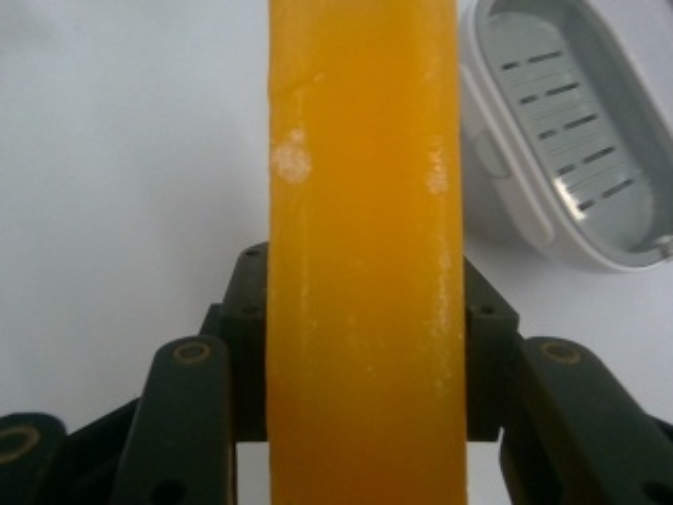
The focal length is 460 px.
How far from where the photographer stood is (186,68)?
20.9cm

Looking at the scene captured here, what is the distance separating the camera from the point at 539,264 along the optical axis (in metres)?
0.23

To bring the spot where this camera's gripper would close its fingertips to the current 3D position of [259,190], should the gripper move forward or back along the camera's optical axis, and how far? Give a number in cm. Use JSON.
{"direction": "forward", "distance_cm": 9.4}

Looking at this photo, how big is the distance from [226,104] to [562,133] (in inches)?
5.84

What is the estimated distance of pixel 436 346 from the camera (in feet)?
0.23

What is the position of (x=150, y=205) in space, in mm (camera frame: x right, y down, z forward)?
(-82, -21, 197)

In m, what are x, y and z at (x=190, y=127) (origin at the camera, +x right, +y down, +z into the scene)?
(-0.067, -0.057, 0.205)

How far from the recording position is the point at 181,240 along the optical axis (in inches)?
7.77

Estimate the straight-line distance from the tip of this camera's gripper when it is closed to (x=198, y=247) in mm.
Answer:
106

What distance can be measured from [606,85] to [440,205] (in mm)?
187

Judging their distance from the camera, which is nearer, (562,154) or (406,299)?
(406,299)

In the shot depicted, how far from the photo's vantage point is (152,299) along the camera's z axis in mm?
192

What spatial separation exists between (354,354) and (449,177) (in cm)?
3.1

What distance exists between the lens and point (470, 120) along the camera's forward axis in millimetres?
181

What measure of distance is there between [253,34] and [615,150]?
0.17 meters

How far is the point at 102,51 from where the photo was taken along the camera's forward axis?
20.3 cm

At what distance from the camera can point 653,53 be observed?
0.19 m

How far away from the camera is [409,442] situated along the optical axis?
0.07 metres

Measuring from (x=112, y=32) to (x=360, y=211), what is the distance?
7.78 inches

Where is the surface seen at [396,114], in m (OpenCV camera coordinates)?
(0.009, -0.021, 0.070)

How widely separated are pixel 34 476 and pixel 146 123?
18.2 centimetres

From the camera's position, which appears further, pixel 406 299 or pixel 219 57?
pixel 219 57

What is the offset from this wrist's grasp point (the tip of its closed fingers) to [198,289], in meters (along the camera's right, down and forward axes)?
(-0.062, 0.010, 0.083)

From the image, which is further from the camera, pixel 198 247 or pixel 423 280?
pixel 198 247

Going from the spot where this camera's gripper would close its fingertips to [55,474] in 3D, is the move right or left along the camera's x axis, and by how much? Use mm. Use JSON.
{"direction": "left", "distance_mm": 35}
